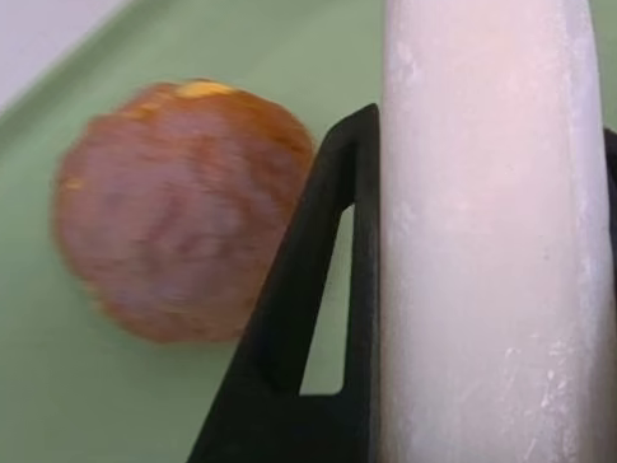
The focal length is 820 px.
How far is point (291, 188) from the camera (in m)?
0.210
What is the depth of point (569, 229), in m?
0.094
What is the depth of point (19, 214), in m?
0.263
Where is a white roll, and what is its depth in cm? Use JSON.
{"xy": [500, 382], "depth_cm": 8.8}
